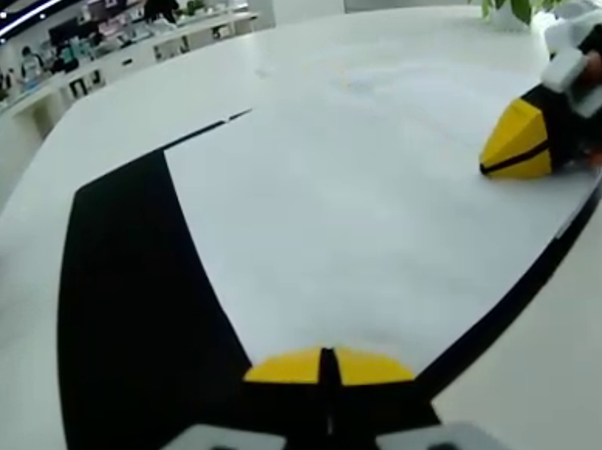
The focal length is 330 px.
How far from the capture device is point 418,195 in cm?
18.1

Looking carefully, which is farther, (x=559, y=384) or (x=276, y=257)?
(x=276, y=257)

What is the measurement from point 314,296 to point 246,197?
0.096 metres

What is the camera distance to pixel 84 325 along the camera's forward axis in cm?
15.7

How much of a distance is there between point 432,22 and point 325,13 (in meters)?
2.306

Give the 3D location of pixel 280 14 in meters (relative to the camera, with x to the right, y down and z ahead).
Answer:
(-0.209, -1.789, 2.368)

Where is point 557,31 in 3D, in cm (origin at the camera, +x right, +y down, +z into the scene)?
(20.0, -15.0, 16.1)

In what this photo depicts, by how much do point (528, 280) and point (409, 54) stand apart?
1.423 ft

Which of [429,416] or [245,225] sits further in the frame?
[245,225]

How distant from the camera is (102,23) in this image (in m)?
3.396

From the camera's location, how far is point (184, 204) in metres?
0.226

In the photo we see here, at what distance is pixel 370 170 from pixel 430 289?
0.325 ft

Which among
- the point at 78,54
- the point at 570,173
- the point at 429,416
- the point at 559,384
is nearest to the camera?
the point at 429,416

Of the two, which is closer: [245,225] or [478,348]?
[478,348]

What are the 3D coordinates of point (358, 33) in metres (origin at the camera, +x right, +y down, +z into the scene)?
(0.124, -0.435, 0.639)

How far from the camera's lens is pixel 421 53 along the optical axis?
0.441 metres

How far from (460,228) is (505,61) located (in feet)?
1.366

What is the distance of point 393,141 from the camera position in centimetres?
22.8

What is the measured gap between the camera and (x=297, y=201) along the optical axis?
20.2 centimetres

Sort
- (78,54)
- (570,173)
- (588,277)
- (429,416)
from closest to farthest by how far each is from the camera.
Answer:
(429,416)
(588,277)
(570,173)
(78,54)

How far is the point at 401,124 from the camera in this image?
24.4 cm

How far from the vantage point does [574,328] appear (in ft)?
0.335

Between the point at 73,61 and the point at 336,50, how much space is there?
545.9 centimetres
